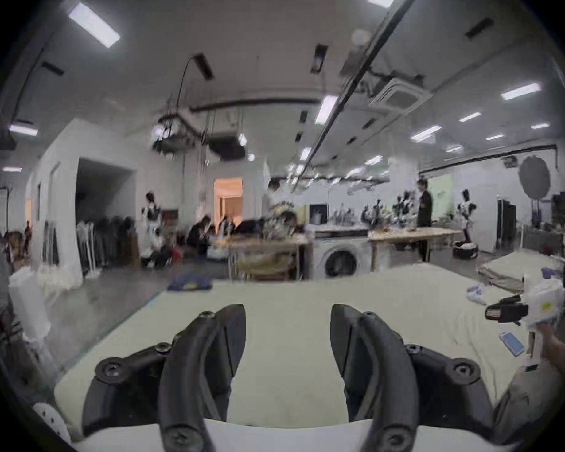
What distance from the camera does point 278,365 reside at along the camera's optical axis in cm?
43.8

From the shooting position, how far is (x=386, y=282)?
107.4 cm

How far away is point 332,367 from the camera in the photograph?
16.23 inches

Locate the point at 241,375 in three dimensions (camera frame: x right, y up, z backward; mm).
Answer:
(-126, -449, -389)

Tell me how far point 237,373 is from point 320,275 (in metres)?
1.370

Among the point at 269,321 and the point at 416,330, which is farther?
the point at 269,321

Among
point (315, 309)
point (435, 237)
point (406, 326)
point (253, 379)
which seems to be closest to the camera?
point (253, 379)

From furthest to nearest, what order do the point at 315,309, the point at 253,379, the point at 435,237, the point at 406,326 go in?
1. the point at 435,237
2. the point at 315,309
3. the point at 406,326
4. the point at 253,379

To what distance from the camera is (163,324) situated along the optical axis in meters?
0.600

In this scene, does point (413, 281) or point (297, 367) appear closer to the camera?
point (297, 367)

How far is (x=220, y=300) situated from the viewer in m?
0.935

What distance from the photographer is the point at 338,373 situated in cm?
37.8

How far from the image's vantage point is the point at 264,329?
0.654m

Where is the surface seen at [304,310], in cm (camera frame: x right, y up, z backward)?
(11.2, -42.9, -81.9)

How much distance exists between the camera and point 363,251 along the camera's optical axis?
166.2 cm

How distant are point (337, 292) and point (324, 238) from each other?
69.7cm

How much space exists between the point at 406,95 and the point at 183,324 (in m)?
4.296

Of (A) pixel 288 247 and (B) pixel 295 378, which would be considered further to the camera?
(A) pixel 288 247

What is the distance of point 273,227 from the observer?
1877mm

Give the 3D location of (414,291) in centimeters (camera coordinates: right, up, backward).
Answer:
(80.6, -39.8, -81.7)

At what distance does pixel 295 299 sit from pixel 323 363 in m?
0.523

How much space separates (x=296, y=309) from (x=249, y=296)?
329 millimetres

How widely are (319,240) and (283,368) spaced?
51.11 inches
